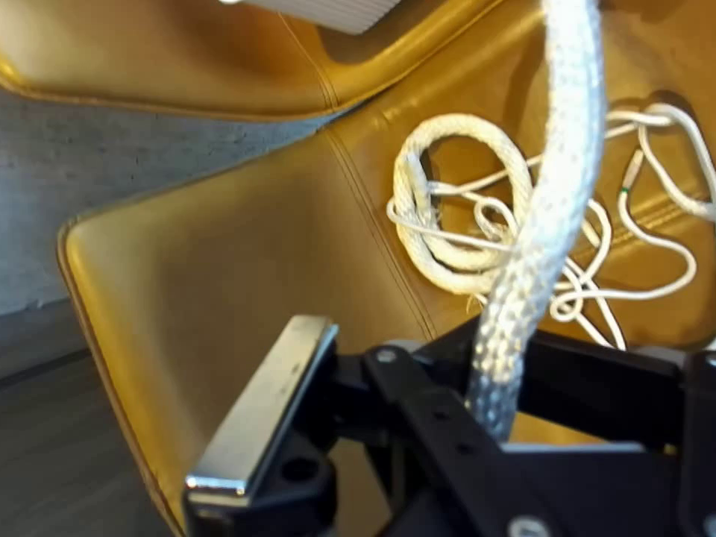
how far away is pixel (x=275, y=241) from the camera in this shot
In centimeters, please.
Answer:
44.1cm, roughly.
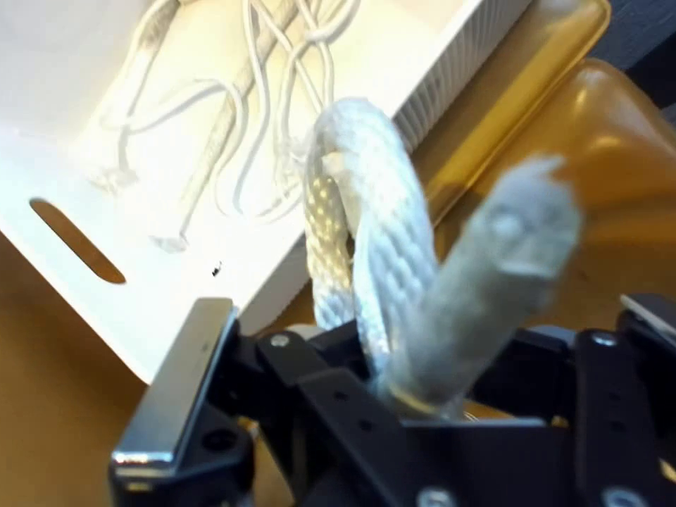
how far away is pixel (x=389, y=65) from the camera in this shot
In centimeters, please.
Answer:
41.4cm, roughly.
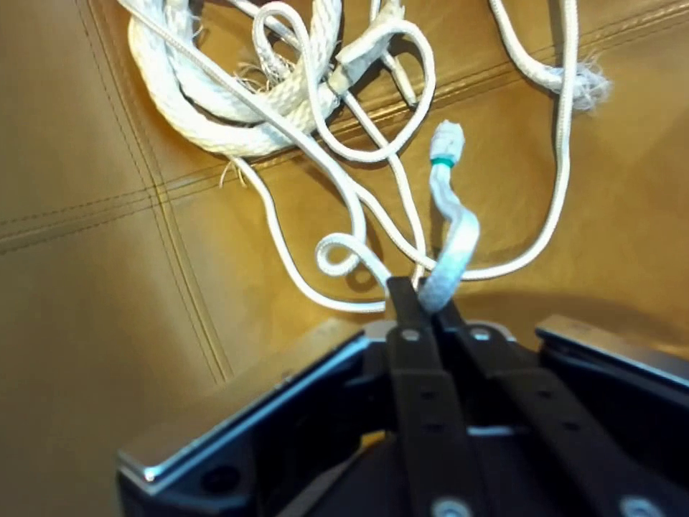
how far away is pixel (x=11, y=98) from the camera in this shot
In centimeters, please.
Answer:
26.0cm, roughly.
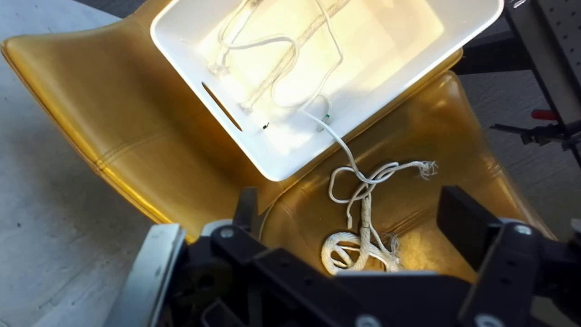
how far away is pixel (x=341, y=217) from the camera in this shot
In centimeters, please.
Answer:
67.2cm, roughly.
